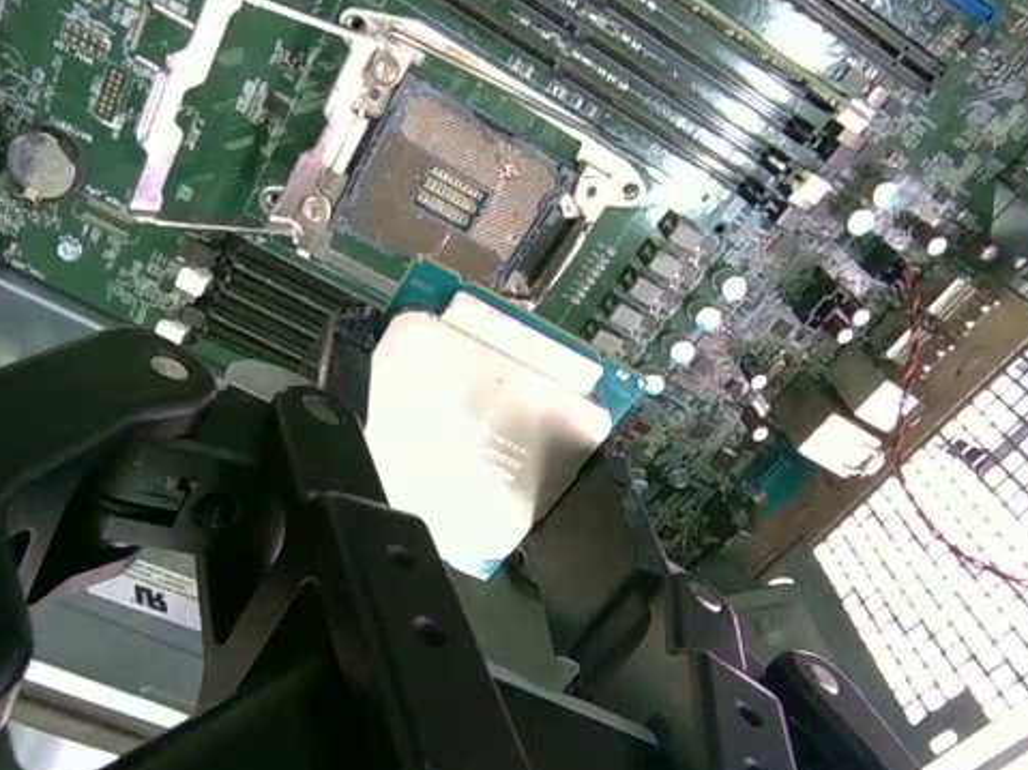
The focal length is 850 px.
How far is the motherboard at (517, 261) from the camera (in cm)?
27.0
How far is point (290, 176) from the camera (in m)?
0.254
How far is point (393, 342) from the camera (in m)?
0.138
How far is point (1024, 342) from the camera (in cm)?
24.8
